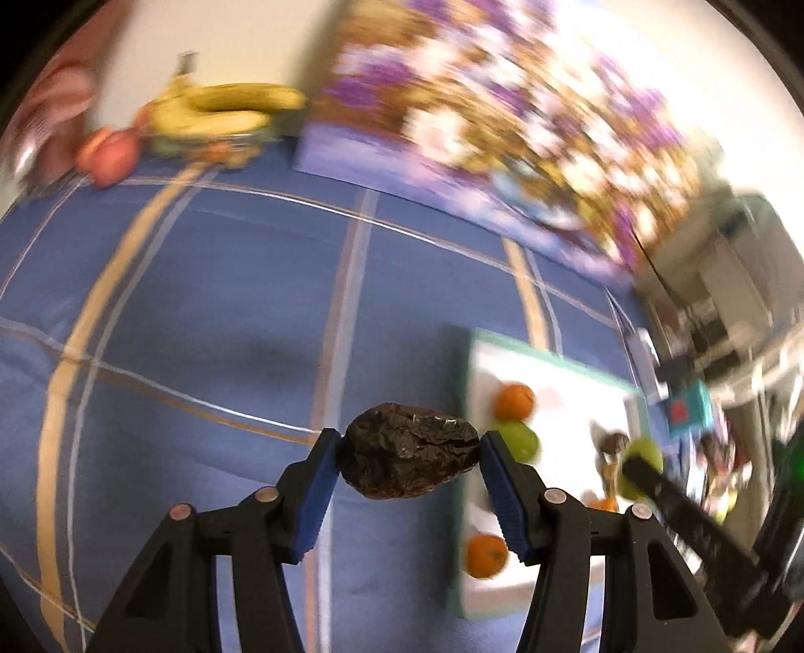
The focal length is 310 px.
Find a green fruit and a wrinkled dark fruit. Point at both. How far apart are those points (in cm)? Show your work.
Green fruit: pixel (523, 443), depth: about 21.8 cm
Wrinkled dark fruit: pixel (395, 452), depth: about 9.6 cm
Gap in the image plane: about 10.1 cm
Depth gap = 21.8 - 9.6 = 12.2 cm
Distance = sqrt(gap in the image plane^2 + depth gap^2) = sqrt(10.1^2 + 12.2^2) = 15.8 cm
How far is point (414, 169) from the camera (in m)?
0.32
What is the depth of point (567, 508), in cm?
6.4
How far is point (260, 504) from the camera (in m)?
0.07
